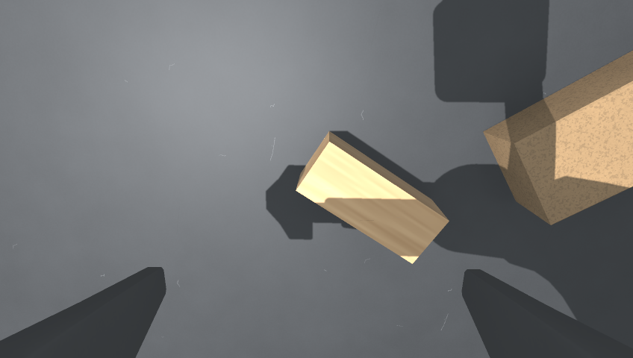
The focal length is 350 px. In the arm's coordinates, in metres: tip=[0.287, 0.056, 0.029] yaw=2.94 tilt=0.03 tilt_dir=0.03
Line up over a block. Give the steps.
Block: at (370, 198)
Where the gripper would land: (319, 196)
Error right in the picture ~ 0.024 m
Error up in the picture ~ 0.010 m
Picture right, in the arm's axes = (cos(yaw), sin(yaw)) = (cos(2.94), sin(2.94)) = (-0.980, 0.200)
Picture up, in the arm's axes = (-sin(yaw), cos(yaw)) = (-0.200, -0.980)
Move = error right * picture right + error up * picture up = 0.024 * (-0.980, 0.200) + 0.010 * (-0.200, -0.980) = (-0.026, -0.005) m
New position = tip + move = (0.287, 0.056) + (-0.026, -0.005) = (0.261, 0.051) m
Distance to move = sqrt((-0.026)**2 + (-0.005)**2) = 0.026 m
Already lined up (within 0.02 m)? 0.026 >= 0.02, so no
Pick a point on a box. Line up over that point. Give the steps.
Box: at (570, 144)
Where the gripper would land: (319, 196)
Error right in the picture ~ 0.108 m
Error up in the picture ~ 0.039 m
Picture right, in the arm's axes = (cos(yaw), sin(yaw)) = (cos(2.94), sin(2.94)) = (-0.980, 0.200)
Picture up, in the arm's axes = (-sin(yaw), cos(yaw)) = (-0.200, -0.980)
Move = error right * picture right + error up * picture up = 0.108 * (-0.980, 0.200) + 0.039 * (-0.200, -0.980) = (-0.114, -0.017) m
New position = tip + move = (0.287, 0.056) + (-0.114, -0.017) = (0.173, 0.039) m
Distance to move = sqrt((-0.114)**2 + (-0.017)**2) = 0.115 m
Already lined up (within 0.02 m)? 0.115 >= 0.02, so no
